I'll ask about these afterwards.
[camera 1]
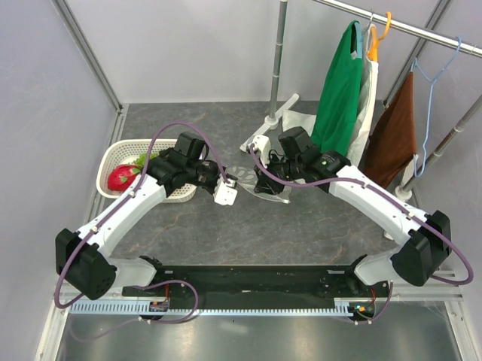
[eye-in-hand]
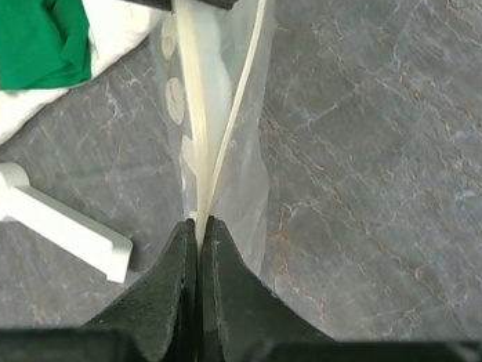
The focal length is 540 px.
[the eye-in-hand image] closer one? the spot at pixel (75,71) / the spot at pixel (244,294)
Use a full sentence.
Between the spot at pixel (75,71) and the spot at pixel (244,294), the one that comes first in depth is the spot at pixel (244,294).

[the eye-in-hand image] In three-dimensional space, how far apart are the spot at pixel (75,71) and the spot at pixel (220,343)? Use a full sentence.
distance from the spot at pixel (75,71) to the spot at pixel (220,343) is roughly 405 millimetres

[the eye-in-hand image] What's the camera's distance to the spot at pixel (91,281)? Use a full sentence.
Along the camera's viewing axis, the spot at pixel (91,281) is 483 millimetres out.

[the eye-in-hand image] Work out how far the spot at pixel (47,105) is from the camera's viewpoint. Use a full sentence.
The estimated depth of the spot at pixel (47,105) from the camera is 490 millimetres.

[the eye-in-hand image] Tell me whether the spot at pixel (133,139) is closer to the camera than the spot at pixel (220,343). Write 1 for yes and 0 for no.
0

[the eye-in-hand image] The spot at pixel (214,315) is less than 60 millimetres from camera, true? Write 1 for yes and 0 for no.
0

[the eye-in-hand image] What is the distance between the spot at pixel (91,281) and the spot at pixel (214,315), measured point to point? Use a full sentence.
The estimated distance from the spot at pixel (214,315) to the spot at pixel (91,281) is 424 millimetres.

